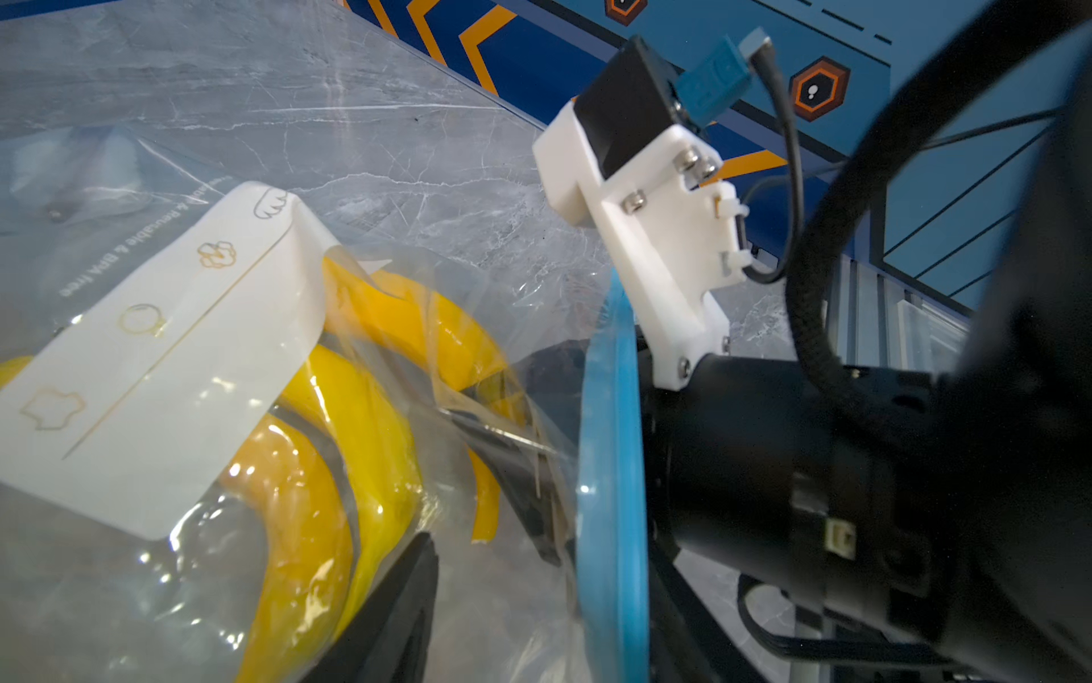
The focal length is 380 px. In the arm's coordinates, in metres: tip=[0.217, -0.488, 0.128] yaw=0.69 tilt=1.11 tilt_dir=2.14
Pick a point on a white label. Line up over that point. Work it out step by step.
White label: at (131, 411)
Spot straight below the gripper: (479, 590)
Error right in the image ≈ -0.128 m
Error up in the image ≈ 0.041 m
Image right, in the arm's axes = (cos(yaw), sin(yaw)) = (cos(0.69), sin(0.69)) = (0.771, 0.637)
Image up, in the arm's axes = (-sin(yaw), cos(yaw)) = (-0.637, 0.771)
Move = error right × image right + error up × image up = -0.128 × (0.771, 0.637) + 0.041 × (-0.637, 0.771) = (-0.125, -0.050) m
New position = tip + move = (0.217, -0.488) + (-0.125, -0.050) = (0.092, -0.538) m
Distance to move = √((-0.125)² + (-0.050)²) = 0.135 m
Lined up before moving (within 0.02 m)? 0.135 ≥ 0.02, so no
